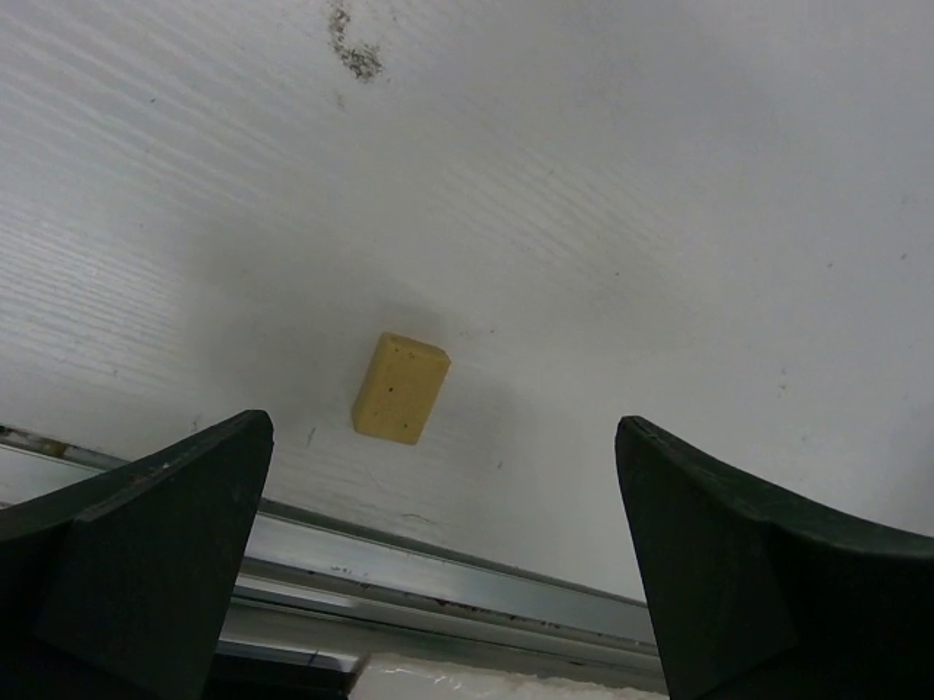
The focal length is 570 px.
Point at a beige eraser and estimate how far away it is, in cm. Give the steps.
Pixel: (406, 371)
Opposite edges: (382, 438), (419, 341)
Size in pixels = sqrt((419 - 382)^2 + (438 - 341)^2) = 104 px
Actual size ≈ 3.4 cm
Depth = focal length * actual size / size in pixels = 570 * 3.4 / 104 = 18.6 cm
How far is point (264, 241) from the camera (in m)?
0.163
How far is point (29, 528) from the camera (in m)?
0.073
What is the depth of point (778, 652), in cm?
7.3
